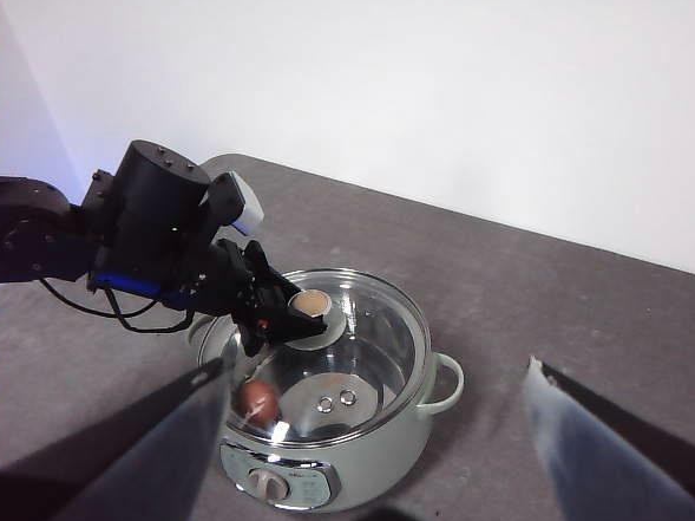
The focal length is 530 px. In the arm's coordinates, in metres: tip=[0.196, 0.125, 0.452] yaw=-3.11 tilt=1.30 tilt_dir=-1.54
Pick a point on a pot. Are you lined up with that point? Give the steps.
Pot: at (368, 466)
Going straight down, the gripper lands: below the picture
Gap right in the picture: about -0.002 m
Gap up in the picture: about 0.196 m
Picture right, in the arm's axes = (cos(yaw), sin(yaw)) = (cos(-3.11), sin(-3.11)) = (-1.000, -0.032)
Picture up, in the arm's axes = (-sin(yaw), cos(yaw)) = (0.032, -1.000)
Move = gap right * picture right + gap up * picture up = -0.002 * (-1.000, -0.032) + 0.196 * (0.032, -1.000) = (0.008, -0.196) m
New position = tip + move = (0.196, 0.125) + (0.008, -0.196) = (0.204, -0.071) m
Distance to move = sqrt(0.008^2 + (-0.196)^2) = 0.196 m
Lined up (within 0.02 m)? 0.196 >= 0.02, so no
